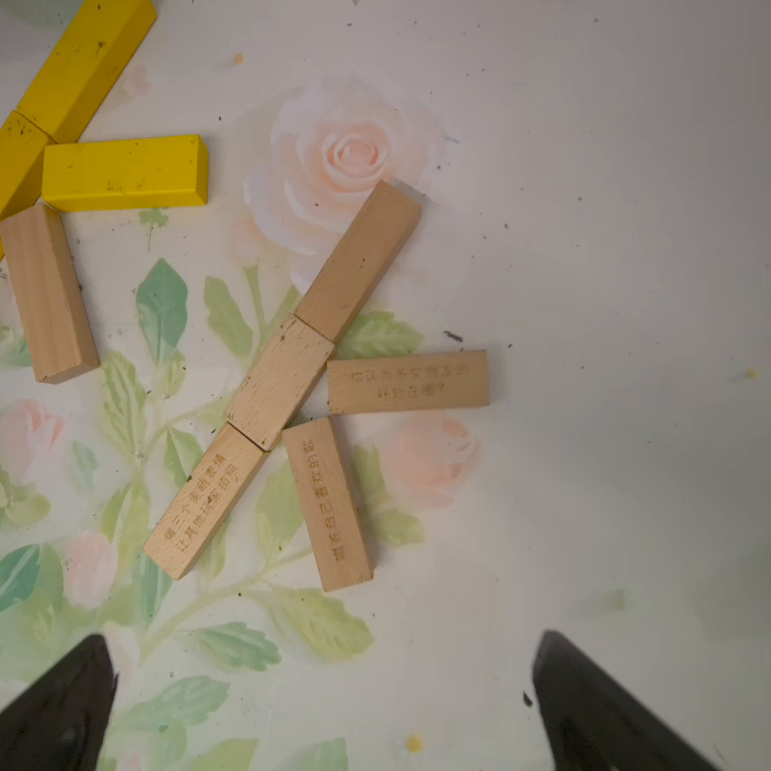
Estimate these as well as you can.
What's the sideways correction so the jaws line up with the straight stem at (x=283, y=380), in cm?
Left by 2.0 cm.
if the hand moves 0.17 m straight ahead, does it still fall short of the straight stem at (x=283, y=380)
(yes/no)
No.
